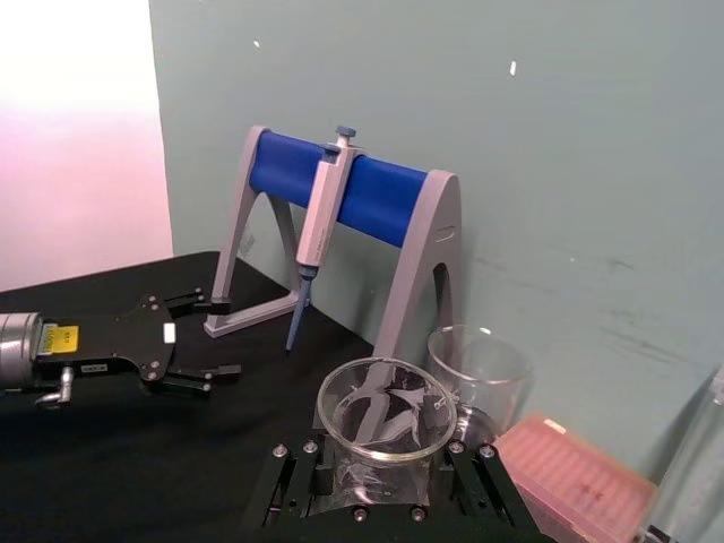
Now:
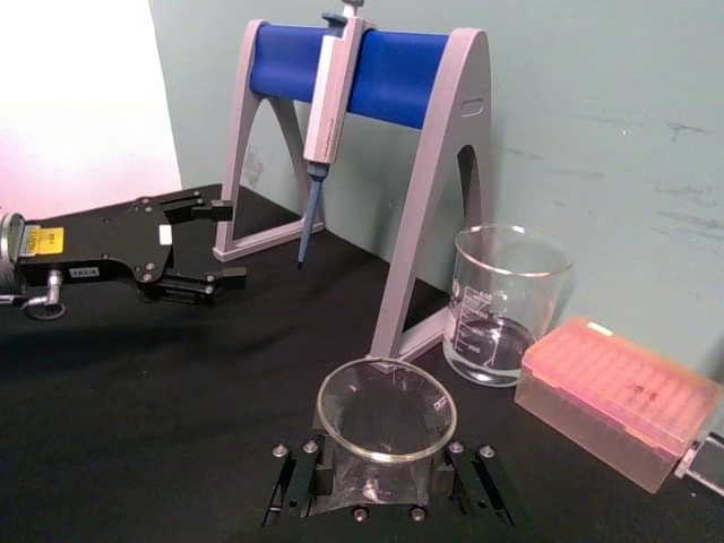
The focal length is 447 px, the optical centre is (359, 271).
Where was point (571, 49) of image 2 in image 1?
[529, 186]
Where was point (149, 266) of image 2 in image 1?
[154, 364]
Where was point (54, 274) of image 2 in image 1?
[67, 371]
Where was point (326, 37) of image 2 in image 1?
[321, 163]
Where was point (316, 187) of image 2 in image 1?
[306, 285]
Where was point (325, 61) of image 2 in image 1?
[319, 182]
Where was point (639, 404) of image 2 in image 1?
[585, 504]
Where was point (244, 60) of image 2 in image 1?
[246, 160]
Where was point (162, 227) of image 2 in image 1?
[166, 326]
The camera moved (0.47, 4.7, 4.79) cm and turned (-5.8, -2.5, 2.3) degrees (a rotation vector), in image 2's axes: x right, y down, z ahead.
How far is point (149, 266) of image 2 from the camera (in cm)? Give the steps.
Match in image 1: (154, 364)
Lens distortion: small
Without the rotation = (154, 364) rotated by (5.8, 2.5, -2.3) degrees = (183, 324)
Parallax in y = 324 − 266 = 58 px
Pixels from centre = 324 − 271 = 53 px
Depth = (focal length × move down − pixels from centre × move ahead) ÷ parallax = (447 × 4.7 − 53 × 4.79) ÷ 58 = (2100.9 − 253.87) ÷ 58 = 1847.03 ÷ 58 = 31.8 cm
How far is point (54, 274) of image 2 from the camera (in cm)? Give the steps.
Match in image 1: (67, 371)
Lens distortion: small
Without the rotation = (67, 371) rotated by (5.8, 2.5, -2.3) degrees = (102, 333)
Parallax in y = 333 − 274 = 59 px
Pixels from centre = 333 − 271 = 62 px
Depth = (focal length × move down − pixels from centre × move ahead) ÷ parallax = (447 × 4.7 − 62 × 4.79) ÷ 59 = (2100.9 − 296.98) ÷ 59 = 1803.92 ÷ 59 = 30.6 cm
